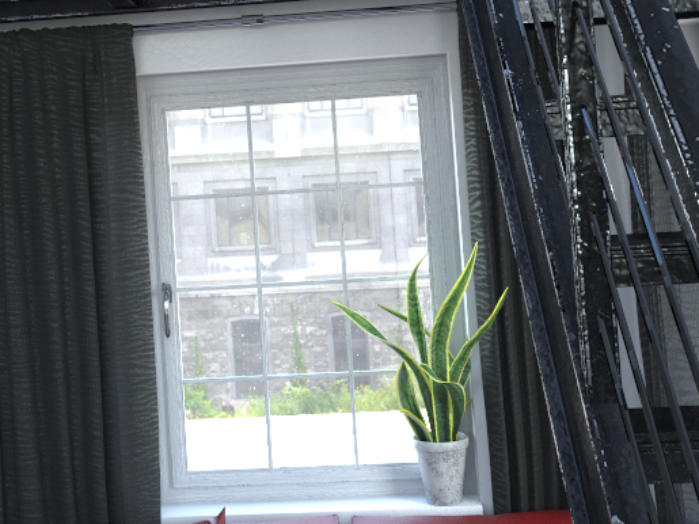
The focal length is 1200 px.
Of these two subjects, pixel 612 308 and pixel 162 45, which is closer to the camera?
pixel 612 308

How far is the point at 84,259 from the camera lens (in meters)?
4.23

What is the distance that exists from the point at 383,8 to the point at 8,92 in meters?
1.38

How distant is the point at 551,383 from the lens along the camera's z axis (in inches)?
57.9

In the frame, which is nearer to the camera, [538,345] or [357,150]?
[538,345]

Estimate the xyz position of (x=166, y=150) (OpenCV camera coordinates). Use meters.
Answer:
(-0.69, -0.42, 4.47)

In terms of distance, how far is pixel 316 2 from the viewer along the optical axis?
4.31 metres

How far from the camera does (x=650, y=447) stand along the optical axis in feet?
4.11

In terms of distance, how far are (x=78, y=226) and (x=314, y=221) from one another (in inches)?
34.7

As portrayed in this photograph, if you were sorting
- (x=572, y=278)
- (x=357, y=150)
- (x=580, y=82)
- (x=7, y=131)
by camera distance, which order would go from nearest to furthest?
(x=580, y=82) < (x=572, y=278) < (x=7, y=131) < (x=357, y=150)

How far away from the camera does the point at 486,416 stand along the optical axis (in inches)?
173

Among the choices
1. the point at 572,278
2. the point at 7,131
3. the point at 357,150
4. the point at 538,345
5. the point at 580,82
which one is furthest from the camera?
the point at 357,150

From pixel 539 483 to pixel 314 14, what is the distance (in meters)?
1.80

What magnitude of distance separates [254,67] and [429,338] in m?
1.19

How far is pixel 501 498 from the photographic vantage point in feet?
14.3

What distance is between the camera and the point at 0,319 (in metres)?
4.30

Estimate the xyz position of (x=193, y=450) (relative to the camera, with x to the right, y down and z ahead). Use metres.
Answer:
(-0.59, 0.70, 4.57)

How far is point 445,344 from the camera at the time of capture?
4.26m

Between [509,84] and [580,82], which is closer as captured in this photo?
[580,82]

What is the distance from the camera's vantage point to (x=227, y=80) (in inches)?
175

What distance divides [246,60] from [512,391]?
1.49 meters

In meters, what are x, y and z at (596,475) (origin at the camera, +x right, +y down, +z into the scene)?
(0.25, 0.21, 1.29)

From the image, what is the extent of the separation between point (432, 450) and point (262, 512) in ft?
2.11
